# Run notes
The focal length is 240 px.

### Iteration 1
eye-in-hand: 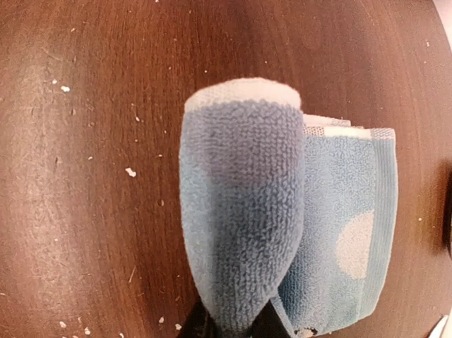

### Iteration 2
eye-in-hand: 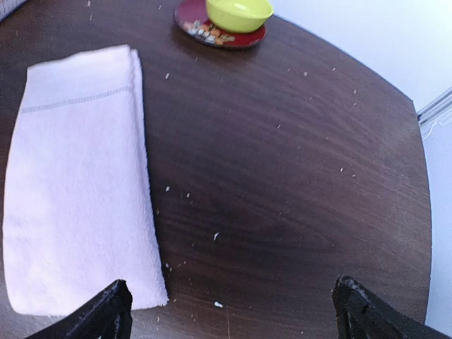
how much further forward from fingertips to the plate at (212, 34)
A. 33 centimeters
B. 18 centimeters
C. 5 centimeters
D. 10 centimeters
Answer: A
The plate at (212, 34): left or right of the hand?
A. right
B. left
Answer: B
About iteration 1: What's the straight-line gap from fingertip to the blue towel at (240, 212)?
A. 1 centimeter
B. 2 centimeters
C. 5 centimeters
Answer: C
